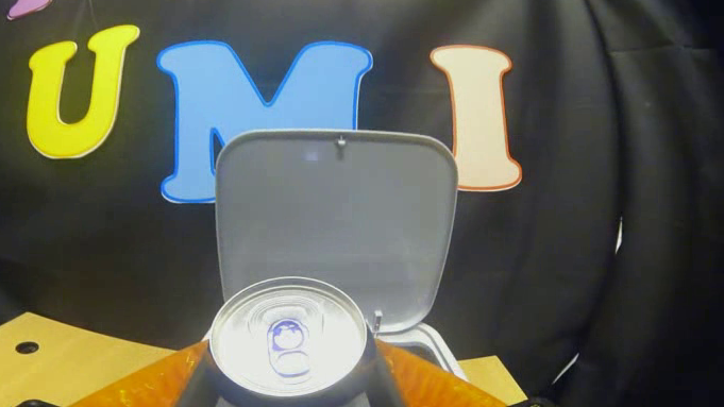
How far does the spot at (125, 393) lie from the point of view of this shot?
A. 4.5 cm
B. 20.5 cm
C. 7.5 cm
D. 12.4 cm
-> C
How far does the spot at (505, 122) lie from the point of view of this shot?
A. 172.4 cm
B. 305.2 cm
C. 55.0 cm
D. 97.4 cm
-> C
How far does the spot at (408, 286) lie from the point of view of this shot?
A. 29.6 cm
B. 10.1 cm
C. 5.9 cm
D. 17.3 cm
-> A
How far does the spot at (400, 78) lie from the point of view of this shot?
A. 51.5 cm
B. 29.3 cm
-> A
